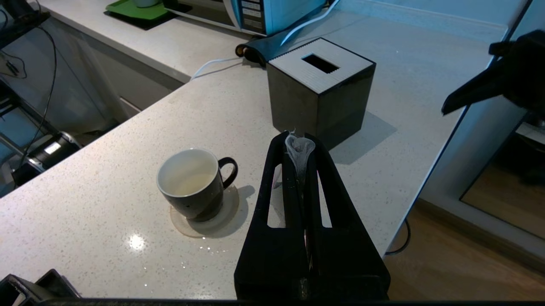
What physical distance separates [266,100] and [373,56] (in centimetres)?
30.4

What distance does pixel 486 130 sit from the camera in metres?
0.871

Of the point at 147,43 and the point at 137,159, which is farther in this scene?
the point at 147,43

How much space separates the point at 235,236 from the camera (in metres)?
0.436

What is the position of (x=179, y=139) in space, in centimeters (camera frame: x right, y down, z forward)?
(-19.0, -3.5, 56.9)

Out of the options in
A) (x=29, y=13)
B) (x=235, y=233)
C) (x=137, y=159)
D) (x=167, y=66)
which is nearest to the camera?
(x=235, y=233)

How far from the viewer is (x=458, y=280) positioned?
1.119 metres

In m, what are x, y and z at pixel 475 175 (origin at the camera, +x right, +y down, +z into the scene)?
(0.752, 0.072, 1.014)

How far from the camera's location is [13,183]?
1.285 m

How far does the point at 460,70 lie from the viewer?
636 millimetres

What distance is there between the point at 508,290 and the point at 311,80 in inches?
51.06

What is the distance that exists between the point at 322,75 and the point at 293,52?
81 mm

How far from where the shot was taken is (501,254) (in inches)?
46.49

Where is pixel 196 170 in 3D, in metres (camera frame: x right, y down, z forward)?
(-0.115, 0.022, 0.416)

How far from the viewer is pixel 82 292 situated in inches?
15.35

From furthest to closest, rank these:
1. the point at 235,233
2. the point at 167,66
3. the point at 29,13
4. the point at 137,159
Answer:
the point at 29,13 > the point at 167,66 > the point at 137,159 > the point at 235,233

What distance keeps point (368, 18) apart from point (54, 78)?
137.3 centimetres

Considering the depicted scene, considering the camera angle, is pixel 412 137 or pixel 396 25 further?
pixel 396 25

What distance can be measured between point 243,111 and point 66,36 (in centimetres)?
107.3

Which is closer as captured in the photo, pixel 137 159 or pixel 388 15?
pixel 137 159

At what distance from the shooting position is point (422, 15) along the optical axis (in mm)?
753

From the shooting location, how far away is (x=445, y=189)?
1.141 meters

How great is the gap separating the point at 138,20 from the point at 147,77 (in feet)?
0.611
